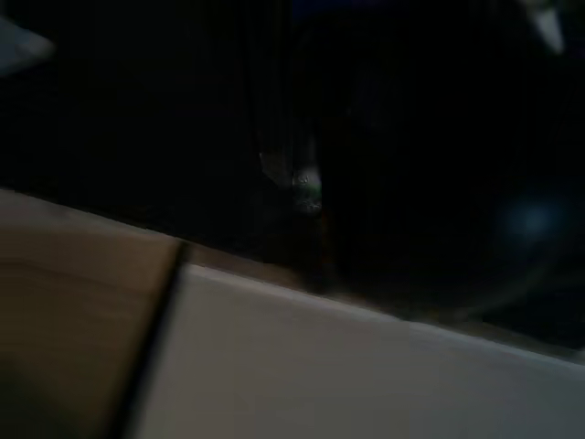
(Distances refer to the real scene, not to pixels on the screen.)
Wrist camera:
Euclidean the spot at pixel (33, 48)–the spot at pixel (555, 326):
115 centimeters.
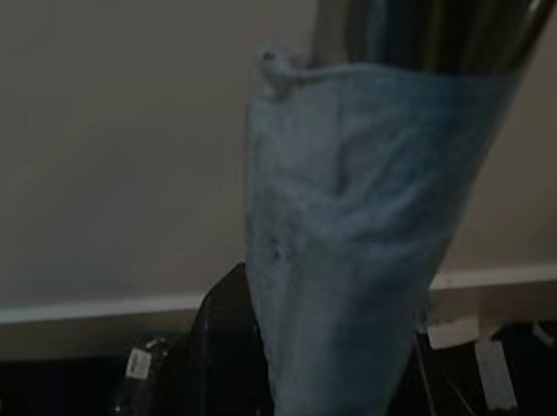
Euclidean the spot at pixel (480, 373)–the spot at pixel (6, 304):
46 centimeters.
